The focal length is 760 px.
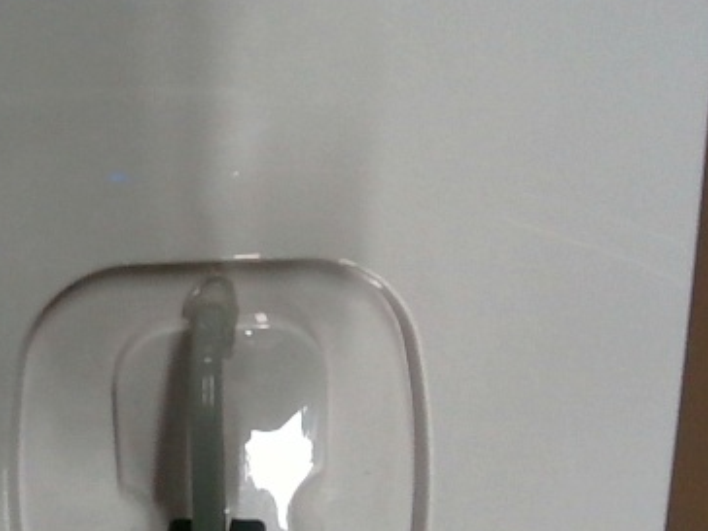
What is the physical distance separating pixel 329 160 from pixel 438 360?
6.8 cm

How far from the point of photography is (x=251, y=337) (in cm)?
21.2

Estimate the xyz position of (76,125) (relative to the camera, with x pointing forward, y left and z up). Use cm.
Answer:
(19.3, 7.3, 3.7)

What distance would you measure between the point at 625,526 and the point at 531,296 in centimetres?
8.5

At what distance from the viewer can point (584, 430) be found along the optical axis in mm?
241

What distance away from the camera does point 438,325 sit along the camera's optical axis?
227 mm

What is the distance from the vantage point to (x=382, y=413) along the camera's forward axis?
8.91 inches

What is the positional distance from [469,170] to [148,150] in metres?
0.09

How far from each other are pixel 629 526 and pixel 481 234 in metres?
0.11

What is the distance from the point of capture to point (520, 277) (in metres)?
0.23

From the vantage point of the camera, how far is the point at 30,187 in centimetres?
19.4

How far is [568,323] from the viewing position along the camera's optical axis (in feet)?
0.77

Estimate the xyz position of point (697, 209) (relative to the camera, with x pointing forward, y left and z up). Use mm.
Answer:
(239, -102, 16)

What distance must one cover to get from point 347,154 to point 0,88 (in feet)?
0.30

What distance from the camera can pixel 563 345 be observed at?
236mm

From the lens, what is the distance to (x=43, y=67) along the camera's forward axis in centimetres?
18.9

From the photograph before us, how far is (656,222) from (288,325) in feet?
0.37

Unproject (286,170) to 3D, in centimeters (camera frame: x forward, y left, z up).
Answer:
(20.7, 1.9, 2.6)
